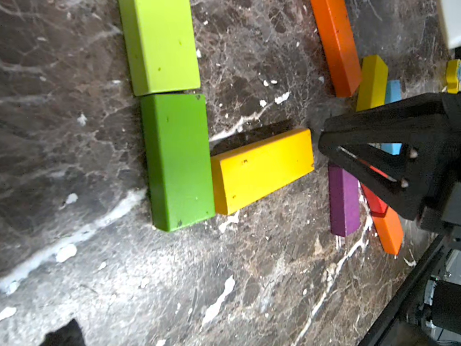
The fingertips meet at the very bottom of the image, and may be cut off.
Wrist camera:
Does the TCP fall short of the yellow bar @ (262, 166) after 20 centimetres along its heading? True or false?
False.
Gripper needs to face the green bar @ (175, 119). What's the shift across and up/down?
Shift it 2.6 centimetres left and 3.6 centimetres up.
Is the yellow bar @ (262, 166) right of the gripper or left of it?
Right for the yellow bar @ (262, 166).
